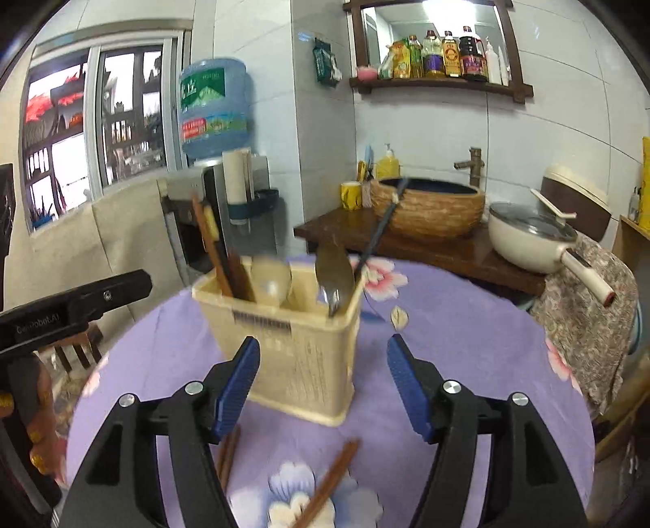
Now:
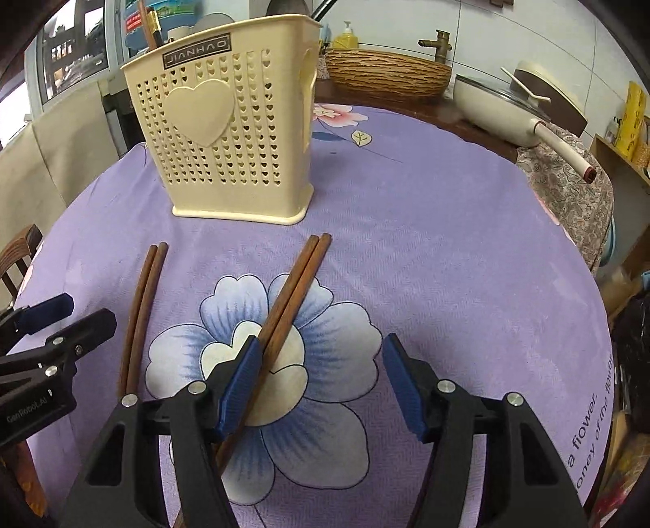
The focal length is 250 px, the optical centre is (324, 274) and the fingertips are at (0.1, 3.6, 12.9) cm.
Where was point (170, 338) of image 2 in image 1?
[246, 493]
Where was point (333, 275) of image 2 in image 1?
[360, 468]
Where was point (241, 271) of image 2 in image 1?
[297, 460]
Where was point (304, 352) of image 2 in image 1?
[334, 515]
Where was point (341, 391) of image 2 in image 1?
out of view
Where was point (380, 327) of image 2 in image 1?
[384, 502]
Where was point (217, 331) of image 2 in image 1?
[280, 495]
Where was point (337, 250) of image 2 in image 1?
[365, 450]
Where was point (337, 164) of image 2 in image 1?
[376, 359]
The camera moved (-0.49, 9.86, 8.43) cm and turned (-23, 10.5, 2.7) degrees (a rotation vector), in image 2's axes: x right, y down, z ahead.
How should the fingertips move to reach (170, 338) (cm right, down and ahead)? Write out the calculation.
In image 1: (246, 493)
Lens distortion: significant, but it mostly cancels in the depth
Without the rotation = (246, 493) rotated by (23, -10.5, -2.7) degrees = (223, 367)
Parallax in x = 223 − 170 = 53 px
Pixels from centre = 223 − 324 = -101 px
Depth = (focal length × move right − pixels from centre × move ahead) ÷ parallax = (250 × (-0.49) − (-101) × 8.43) ÷ 53 = (-122.5 − (-851.43)) ÷ 53 = 728.93 ÷ 53 = 13.8 cm
Right of the camera ≈ -10.2 cm
Down from the camera ≈ 4.2 cm
From the fingertips = (right, down, depth) − fingertips = (-10.2, 4.2, 13.8) − (0.1, 3.6, 12.9) = (-10.3, 0.6, 0.9) cm
Between the fingers? no
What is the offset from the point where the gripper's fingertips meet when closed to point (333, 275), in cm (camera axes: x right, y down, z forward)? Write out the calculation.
In image 1: (360, 468)
Lens distortion: too large to triangulate
Estimated depth ≈ 16.2 cm
Right of the camera = (x − centre x) × depth ÷ focal length = (333 − 324) × 16.2 ÷ 250 = 0.6 cm
Down from the camera = (y − centre y) × depth ÷ focal length = (275 − 274) × 16.2 ÷ 250 = 0.1 cm
From the fingertips = (right, down, depth) − fingertips = (0.6, 0.1, 16.2) − (0.1, 3.6, 12.9) = (0.5, -3.5, 3.3) cm
Between the fingers? no
